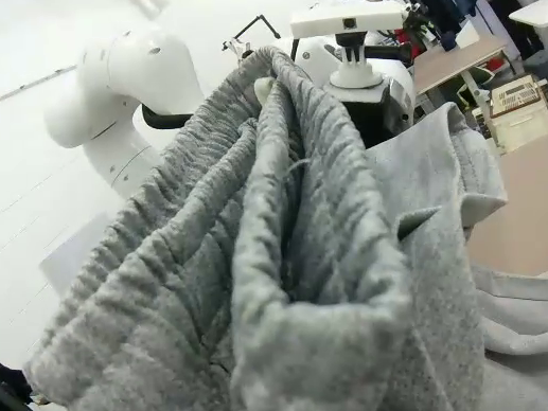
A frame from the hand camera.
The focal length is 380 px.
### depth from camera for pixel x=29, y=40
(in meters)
2.881 m

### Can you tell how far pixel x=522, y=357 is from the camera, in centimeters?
29.7 cm

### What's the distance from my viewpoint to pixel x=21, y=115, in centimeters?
275.0 cm

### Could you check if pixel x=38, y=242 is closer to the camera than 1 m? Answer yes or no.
no

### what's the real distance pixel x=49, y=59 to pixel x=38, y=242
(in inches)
69.5 in

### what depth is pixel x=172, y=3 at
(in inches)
141.0 in

